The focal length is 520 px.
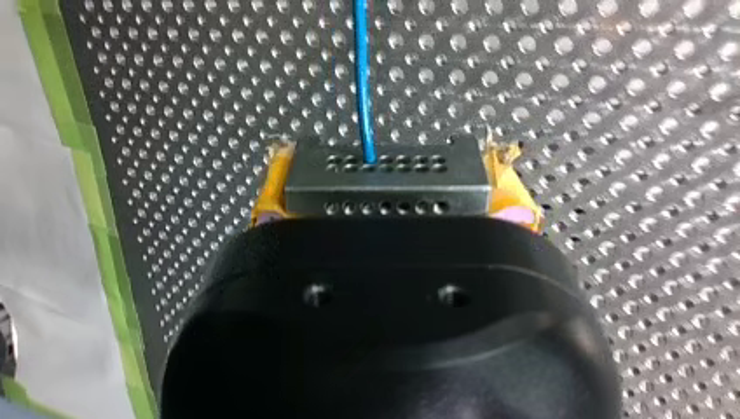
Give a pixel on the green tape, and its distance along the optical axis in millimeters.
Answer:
[82,175], 510 millimeters

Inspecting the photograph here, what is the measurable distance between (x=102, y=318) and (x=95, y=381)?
125mm

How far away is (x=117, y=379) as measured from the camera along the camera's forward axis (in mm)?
646

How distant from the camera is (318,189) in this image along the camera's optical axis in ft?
0.391

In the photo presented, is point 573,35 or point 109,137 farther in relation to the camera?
point 109,137

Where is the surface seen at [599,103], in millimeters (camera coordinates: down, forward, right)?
(-64, 300, 132)

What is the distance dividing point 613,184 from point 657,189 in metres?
0.023

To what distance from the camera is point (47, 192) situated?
1.800ft

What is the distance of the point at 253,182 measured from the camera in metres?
0.427

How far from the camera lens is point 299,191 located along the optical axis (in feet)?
0.392

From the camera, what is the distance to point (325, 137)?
0.382 metres

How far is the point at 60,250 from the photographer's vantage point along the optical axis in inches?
23.04

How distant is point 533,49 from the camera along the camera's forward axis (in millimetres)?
302

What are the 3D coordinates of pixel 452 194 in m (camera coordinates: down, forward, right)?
(-0.005, 0.118, 0.019)

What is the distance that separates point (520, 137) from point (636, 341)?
0.159 meters

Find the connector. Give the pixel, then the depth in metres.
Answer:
(384,191), 0.118 metres

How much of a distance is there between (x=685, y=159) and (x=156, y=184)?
1.347ft

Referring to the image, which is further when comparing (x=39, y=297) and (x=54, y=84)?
(x=39, y=297)

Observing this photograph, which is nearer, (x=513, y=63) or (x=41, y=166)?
(x=513, y=63)
